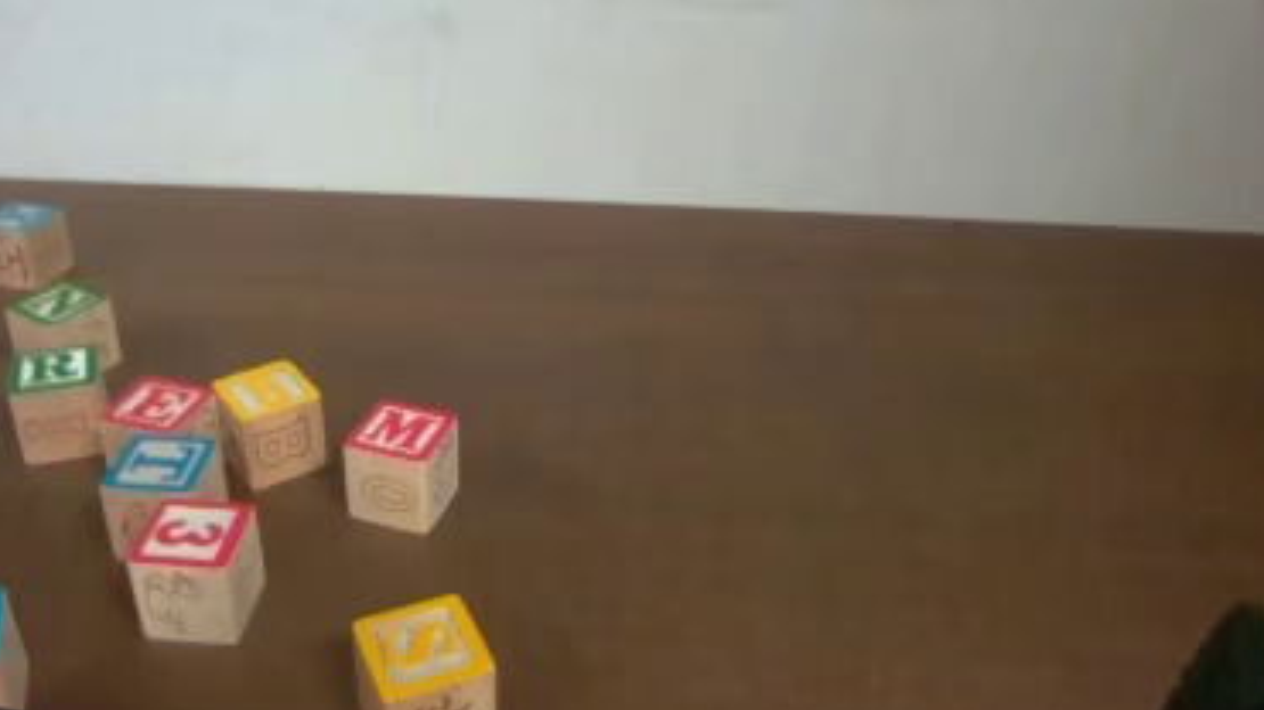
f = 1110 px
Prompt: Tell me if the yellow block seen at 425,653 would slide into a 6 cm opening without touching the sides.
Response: Yes.

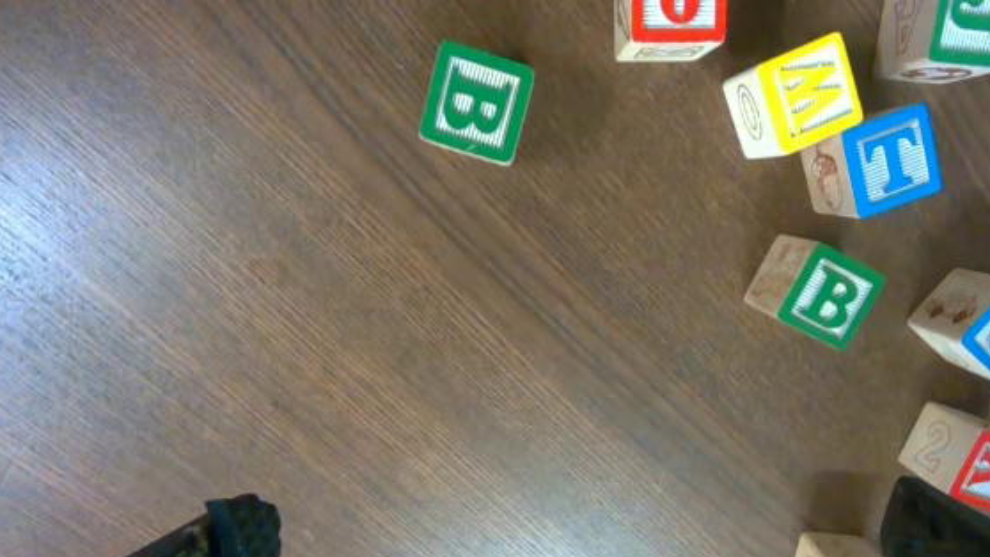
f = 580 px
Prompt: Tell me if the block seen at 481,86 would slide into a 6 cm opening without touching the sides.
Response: Yes.

